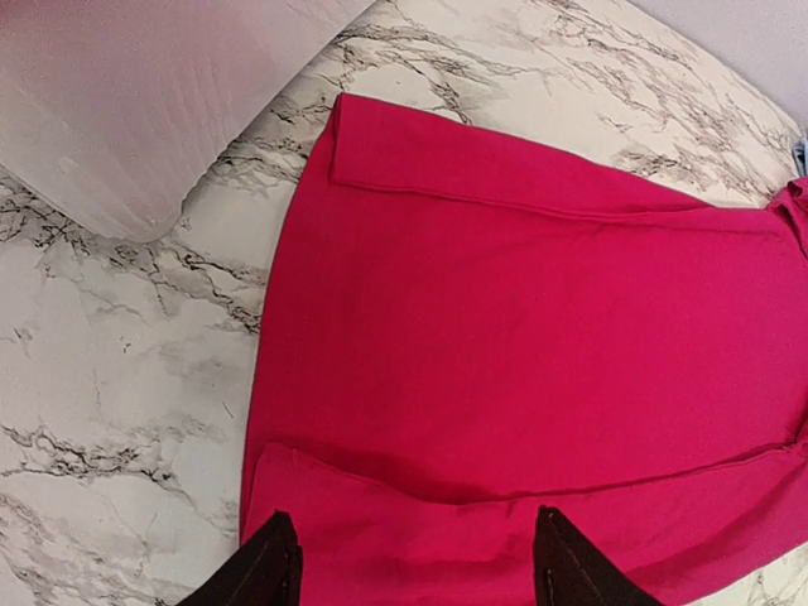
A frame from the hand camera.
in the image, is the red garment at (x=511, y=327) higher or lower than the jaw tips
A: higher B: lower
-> A
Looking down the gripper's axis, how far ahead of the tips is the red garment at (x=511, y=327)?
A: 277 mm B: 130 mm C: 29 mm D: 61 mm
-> B
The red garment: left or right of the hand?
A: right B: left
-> A
